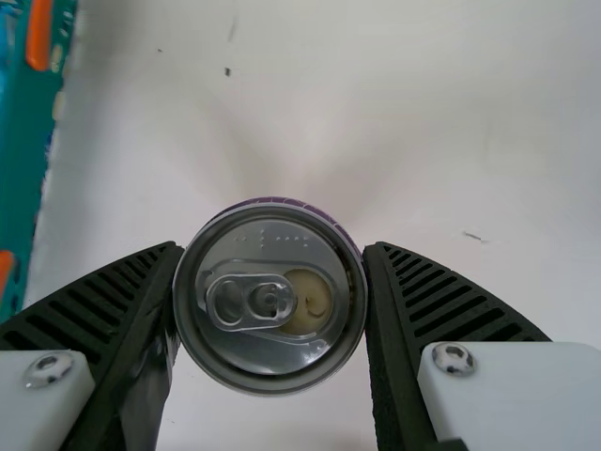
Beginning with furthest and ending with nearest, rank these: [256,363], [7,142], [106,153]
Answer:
[106,153] > [7,142] > [256,363]

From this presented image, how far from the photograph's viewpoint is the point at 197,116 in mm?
306

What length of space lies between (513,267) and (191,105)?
31.6 cm

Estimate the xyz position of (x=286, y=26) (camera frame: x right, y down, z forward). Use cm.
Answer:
(-1.2, -16.4, 31.1)

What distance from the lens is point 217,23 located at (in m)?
0.306

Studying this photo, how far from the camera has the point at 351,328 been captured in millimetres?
106

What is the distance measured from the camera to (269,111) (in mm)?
310

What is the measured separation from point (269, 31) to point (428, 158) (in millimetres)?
175

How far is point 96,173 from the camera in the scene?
300 mm

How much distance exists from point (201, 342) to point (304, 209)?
48 mm

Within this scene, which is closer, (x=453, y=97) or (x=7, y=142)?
(x=7, y=142)

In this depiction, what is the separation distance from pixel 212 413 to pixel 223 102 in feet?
0.862

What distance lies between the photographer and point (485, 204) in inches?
12.82

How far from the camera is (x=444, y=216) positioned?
0.323 m

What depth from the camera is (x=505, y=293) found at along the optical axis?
1.077 feet

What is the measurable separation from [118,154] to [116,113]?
1.35 inches

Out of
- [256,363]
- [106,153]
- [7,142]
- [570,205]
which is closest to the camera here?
[256,363]

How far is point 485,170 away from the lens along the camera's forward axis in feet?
1.068

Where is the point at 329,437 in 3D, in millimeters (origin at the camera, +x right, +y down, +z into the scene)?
(25, 189, 316)

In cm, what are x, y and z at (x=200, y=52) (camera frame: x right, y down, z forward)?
(-8.4, -14.0, 30.5)

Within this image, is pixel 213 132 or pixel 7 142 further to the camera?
pixel 213 132

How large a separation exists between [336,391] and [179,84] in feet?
0.963
